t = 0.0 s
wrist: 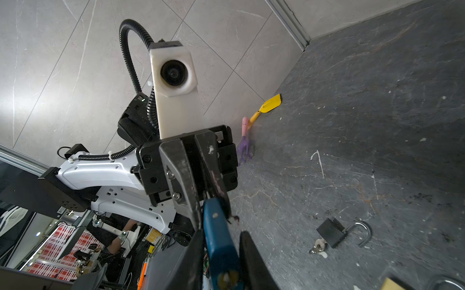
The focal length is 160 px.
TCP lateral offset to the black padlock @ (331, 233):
17.6 centimeters right
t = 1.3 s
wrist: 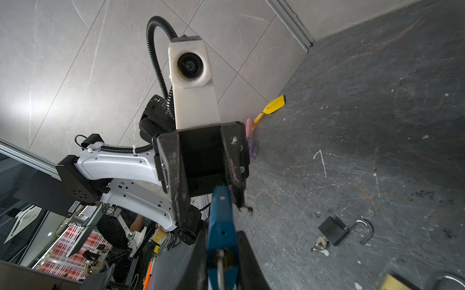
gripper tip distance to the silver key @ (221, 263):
2.9 centimeters
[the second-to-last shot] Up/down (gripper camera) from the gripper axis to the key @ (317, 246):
down
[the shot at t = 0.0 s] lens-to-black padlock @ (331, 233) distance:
25.9 centimeters
